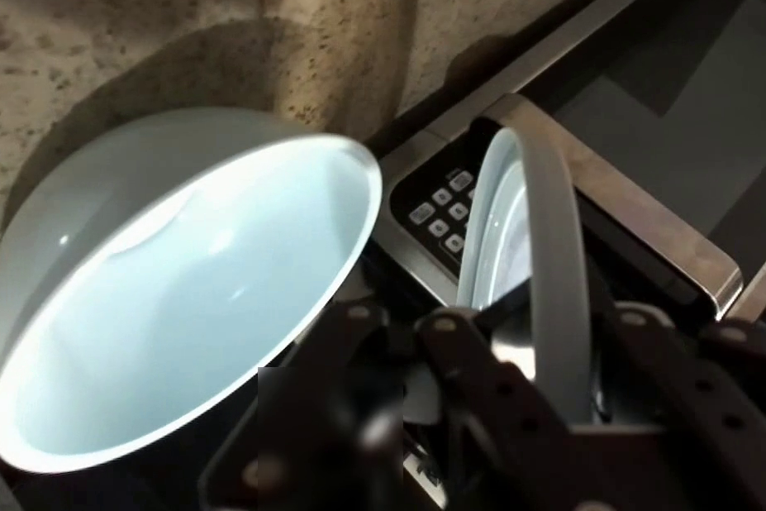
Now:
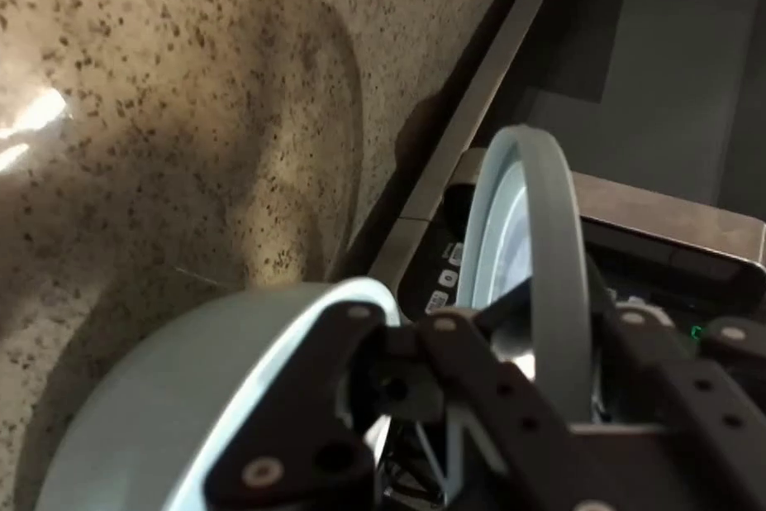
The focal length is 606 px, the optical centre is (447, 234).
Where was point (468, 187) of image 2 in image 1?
[494, 127]
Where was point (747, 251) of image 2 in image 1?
[709, 282]
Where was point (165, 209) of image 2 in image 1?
[222, 15]
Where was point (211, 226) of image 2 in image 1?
[255, 50]
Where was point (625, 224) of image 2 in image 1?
[614, 214]
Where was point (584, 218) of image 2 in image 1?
[583, 202]
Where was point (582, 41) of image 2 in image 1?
[662, 45]
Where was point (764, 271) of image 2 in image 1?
[716, 307]
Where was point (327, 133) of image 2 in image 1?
[391, 21]
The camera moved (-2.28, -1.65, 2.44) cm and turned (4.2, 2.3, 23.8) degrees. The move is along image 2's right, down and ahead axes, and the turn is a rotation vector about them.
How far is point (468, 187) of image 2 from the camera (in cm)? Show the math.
In image 1: (494, 127)
Lens distortion: small
With the camera's turn undone = (494, 127) rotated by (-4.2, -2.3, -23.8) degrees = (432, 166)
Parallax in x = 432 - 468 = -36 px
Pixels from centre = 432 - 447 = -15 px
Depth = (focal length * move right - pixels from centre * move ahead) / parallax = (606 * (-2.28) - (-15) * 2.44) / (-36) = (-1381.68 - (-36.6)) / (-36) = -1345.08 / (-36) = 37.4 cm
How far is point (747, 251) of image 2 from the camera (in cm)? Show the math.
In image 1: (709, 282)
Lens distortion: small
With the camera's turn undone = (709, 282) rotated by (-4.2, -2.3, -23.8) degrees = (688, 221)
Parallax in x = 688 - 747 = -59 px
Pixels from centre = 688 - 447 = 241 px
Depth = (focal length * move right - pixels from centre * move ahead) / parallax = (606 * (-2.28) - 241 * 2.44) / (-59) = (-1381.68 - 588.04) / (-59) = -1969.72 / (-59) = 33.4 cm
